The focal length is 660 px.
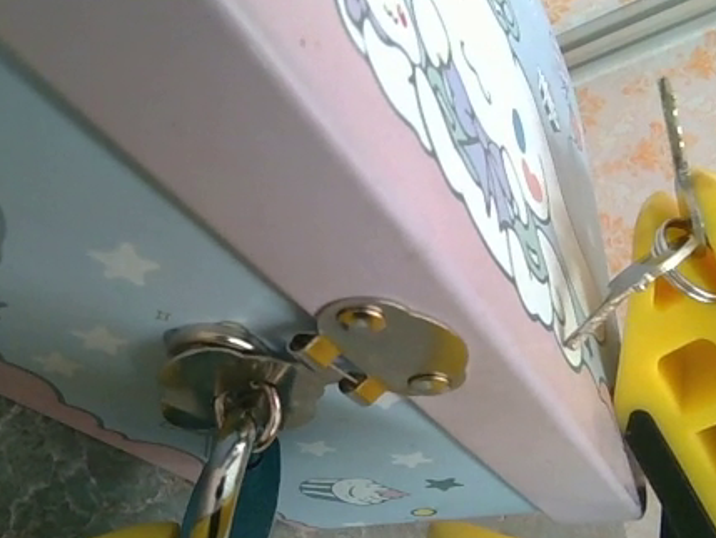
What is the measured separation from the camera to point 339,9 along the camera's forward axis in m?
0.055

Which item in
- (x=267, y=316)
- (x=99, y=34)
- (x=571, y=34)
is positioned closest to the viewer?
(x=99, y=34)

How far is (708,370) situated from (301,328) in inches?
3.05

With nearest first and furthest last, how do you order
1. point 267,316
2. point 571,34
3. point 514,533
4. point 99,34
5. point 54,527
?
point 99,34
point 267,316
point 54,527
point 514,533
point 571,34

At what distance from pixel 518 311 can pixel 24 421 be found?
2.95 inches

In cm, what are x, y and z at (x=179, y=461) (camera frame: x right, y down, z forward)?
(-3.2, 3.5, 11.4)

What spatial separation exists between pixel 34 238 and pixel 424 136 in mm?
39

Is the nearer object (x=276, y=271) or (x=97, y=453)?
(x=276, y=271)

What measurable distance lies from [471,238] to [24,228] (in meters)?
0.044

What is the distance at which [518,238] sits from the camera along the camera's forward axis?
8.7 cm

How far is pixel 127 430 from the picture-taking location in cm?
10.2

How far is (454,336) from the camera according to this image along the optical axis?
6.8cm

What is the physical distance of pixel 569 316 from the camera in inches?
4.12

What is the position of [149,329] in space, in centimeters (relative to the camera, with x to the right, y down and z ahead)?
(-2.4, 0.7, 7.3)

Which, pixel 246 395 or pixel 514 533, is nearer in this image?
pixel 246 395

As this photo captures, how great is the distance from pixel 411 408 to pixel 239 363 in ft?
0.088

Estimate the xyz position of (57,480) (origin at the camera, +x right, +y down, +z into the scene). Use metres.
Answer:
(-0.048, 0.034, 0.098)

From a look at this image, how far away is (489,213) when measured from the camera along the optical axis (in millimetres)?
78

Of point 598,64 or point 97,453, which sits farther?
point 598,64

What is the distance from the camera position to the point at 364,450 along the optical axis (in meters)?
0.101

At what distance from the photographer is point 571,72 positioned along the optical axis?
0.687 m

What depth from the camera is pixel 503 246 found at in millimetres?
80
